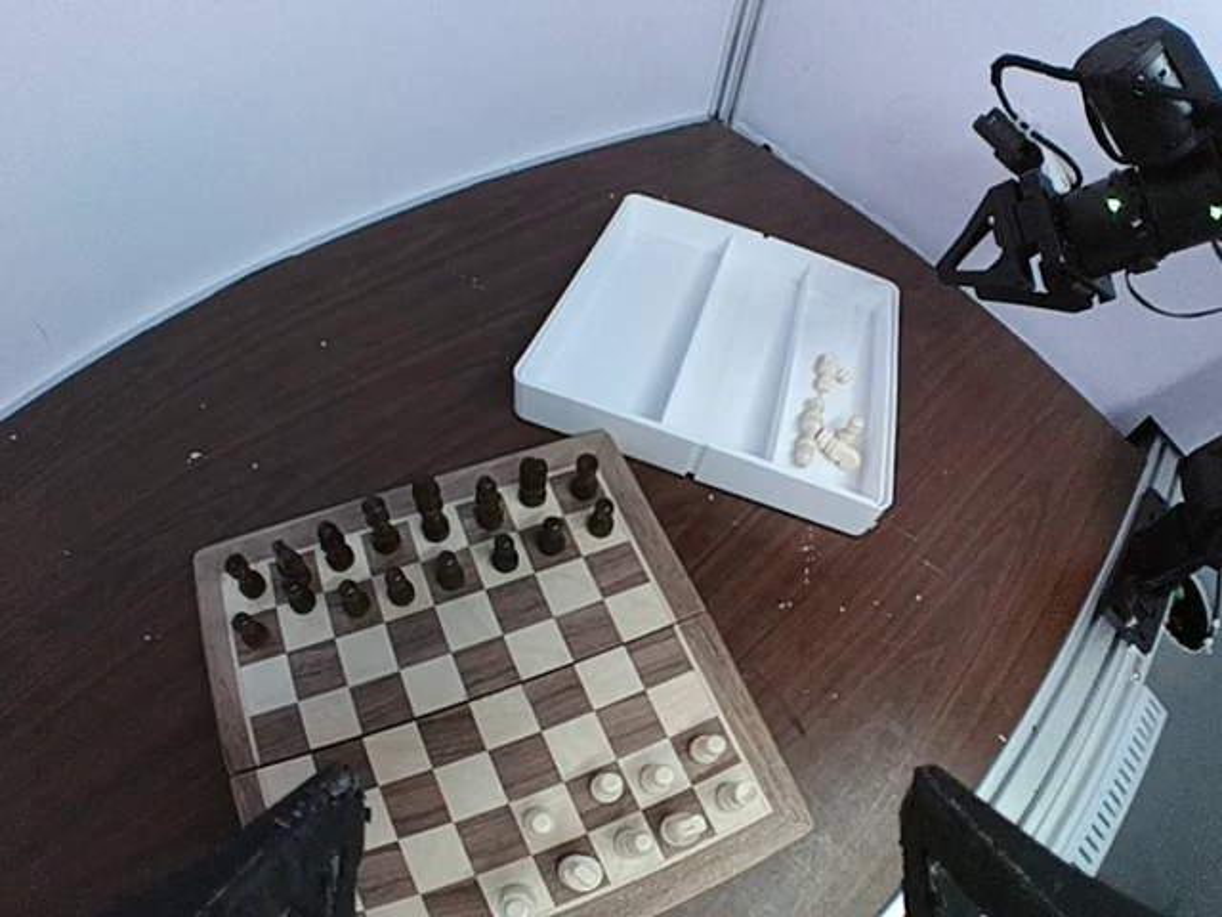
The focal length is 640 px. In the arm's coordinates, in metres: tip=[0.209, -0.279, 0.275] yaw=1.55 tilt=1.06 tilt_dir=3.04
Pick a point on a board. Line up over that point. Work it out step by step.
Board: pixel (478, 702)
Spot straight below the gripper: (568, 858)
Error right in the picture ~ -0.052 m
Error up in the picture ~ 0.080 m
Picture right, in the arm's axes = (cos(yaw), sin(yaw)) = (cos(1.55), sin(1.55)) = (0.021, 1.000)
Picture up, in the arm's axes = (-sin(yaw), cos(yaw)) = (-1.000, 0.021)
Move = error right * picture right + error up * picture up = -0.052 * (0.021, 1.000) + 0.080 * (-1.000, 0.021) = (-0.081, -0.050) m
Target = tip + move = (0.209, -0.279) + (-0.081, -0.050) = (0.128, -0.329) m
Length of the move = sqrt((-0.081)**2 + (-0.050)**2) = 0.095 m
Lined up before the move (within 0.02 m)? 0.095 >= 0.02, so no
